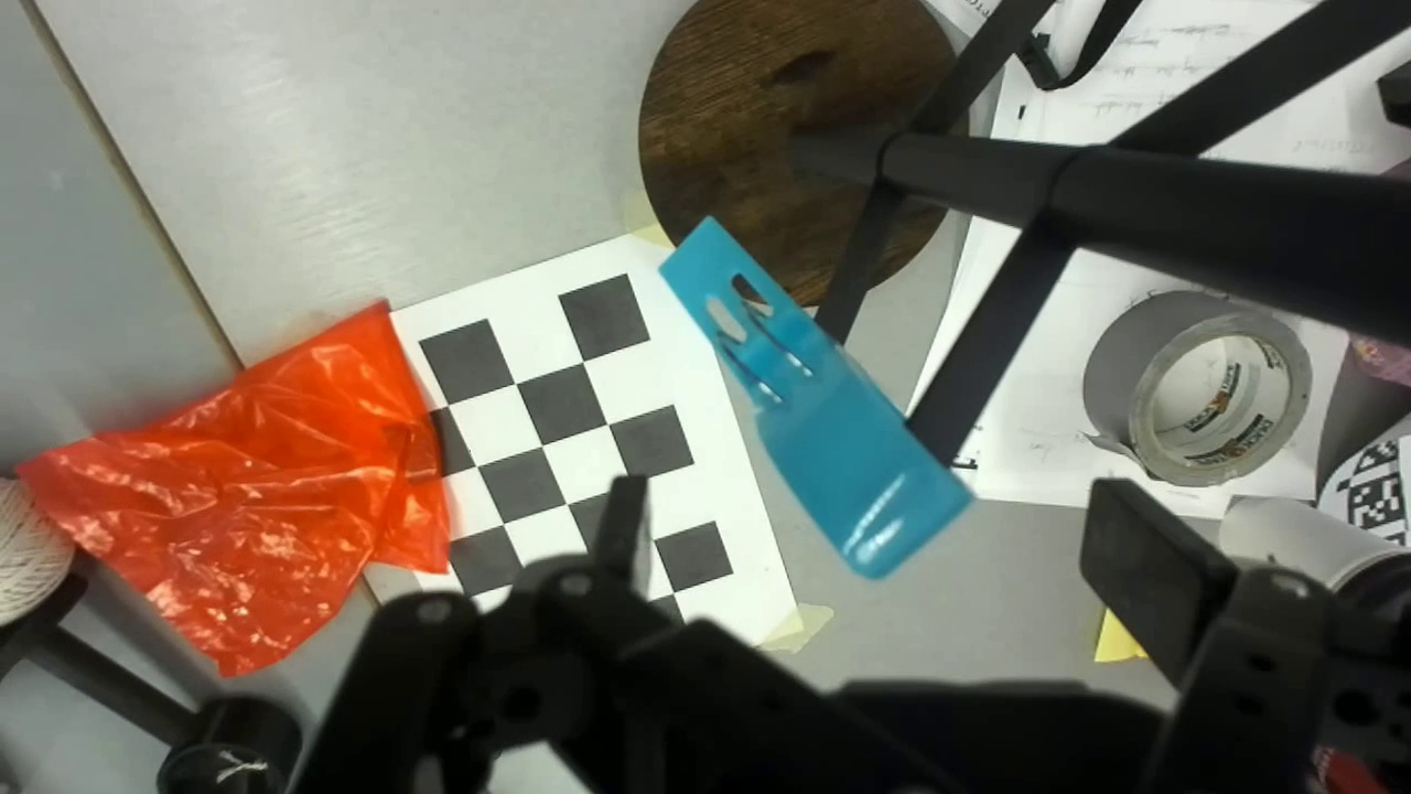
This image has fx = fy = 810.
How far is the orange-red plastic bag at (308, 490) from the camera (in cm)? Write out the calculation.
Physical size ≈ 18.2 cm
Edge pixels: (121, 575), (433, 435)
Size in the image = √((433 - 121)² + (575 - 435)²) = 342 px
Depth = focal length · physical size / size in the image = 810 · 18.2 / 342 = 43.1 cm
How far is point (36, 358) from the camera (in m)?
0.424
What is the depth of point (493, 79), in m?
0.399
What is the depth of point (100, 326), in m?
0.421
